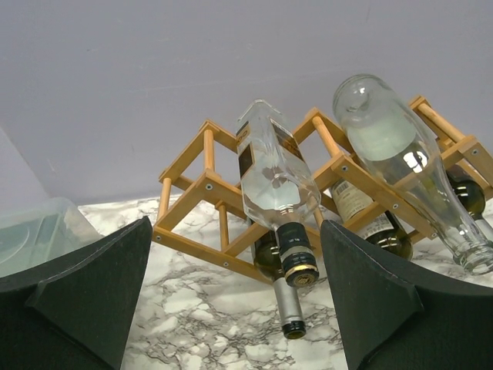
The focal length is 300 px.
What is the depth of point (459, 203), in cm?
27.7
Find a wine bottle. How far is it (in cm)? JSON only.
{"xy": [264, 250], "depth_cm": 41.5}
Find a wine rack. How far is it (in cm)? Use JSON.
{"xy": [463, 149], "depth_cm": 33.9}
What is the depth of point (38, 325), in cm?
6.9
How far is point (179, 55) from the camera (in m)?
0.497
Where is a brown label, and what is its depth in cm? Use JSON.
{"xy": [286, 140], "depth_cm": 36.7}
